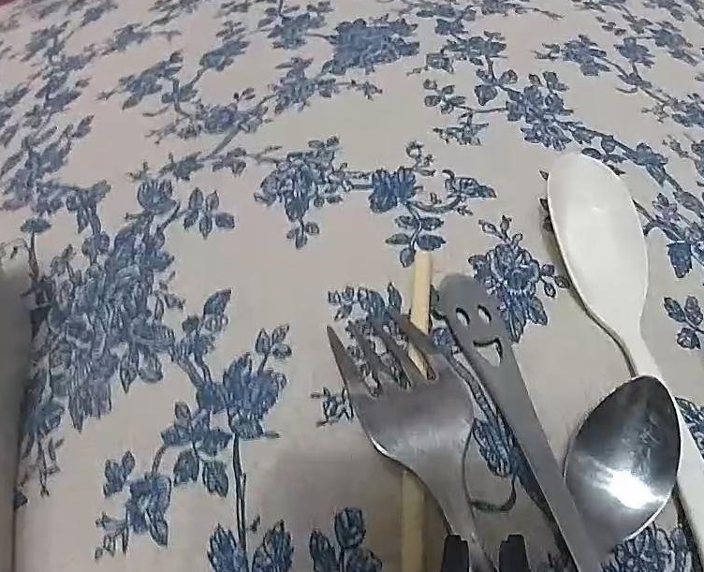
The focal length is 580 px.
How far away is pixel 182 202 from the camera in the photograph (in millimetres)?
212

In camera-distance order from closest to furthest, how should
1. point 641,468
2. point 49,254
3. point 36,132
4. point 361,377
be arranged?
point 641,468 → point 361,377 → point 49,254 → point 36,132

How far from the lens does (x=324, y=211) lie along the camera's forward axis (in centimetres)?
20.3

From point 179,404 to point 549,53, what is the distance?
25.5cm

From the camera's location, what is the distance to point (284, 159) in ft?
0.72

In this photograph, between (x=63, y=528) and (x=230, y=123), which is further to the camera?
(x=230, y=123)

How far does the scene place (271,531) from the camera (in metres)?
0.13

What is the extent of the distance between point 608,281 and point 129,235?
0.17 metres

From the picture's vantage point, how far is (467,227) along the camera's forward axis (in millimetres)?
194

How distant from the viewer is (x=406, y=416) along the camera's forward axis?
0.15 m

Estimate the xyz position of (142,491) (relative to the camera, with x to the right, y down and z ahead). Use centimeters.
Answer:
(-5.8, 5.0, 14.0)

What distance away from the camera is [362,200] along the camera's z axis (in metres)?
0.20

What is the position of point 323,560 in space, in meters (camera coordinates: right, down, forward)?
(-0.009, 0.064, 0.125)

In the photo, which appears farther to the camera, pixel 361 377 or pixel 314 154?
pixel 314 154

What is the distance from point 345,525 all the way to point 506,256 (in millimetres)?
101

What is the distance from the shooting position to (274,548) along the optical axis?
128 millimetres

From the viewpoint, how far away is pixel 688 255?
185 millimetres

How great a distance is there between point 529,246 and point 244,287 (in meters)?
0.09

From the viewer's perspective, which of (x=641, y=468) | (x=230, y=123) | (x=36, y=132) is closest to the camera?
(x=641, y=468)

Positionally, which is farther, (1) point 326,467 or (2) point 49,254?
(2) point 49,254

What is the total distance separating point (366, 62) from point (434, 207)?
116 mm

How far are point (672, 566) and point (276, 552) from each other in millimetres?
100

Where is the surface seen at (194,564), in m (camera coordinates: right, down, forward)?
(-0.042, 0.065, 0.126)
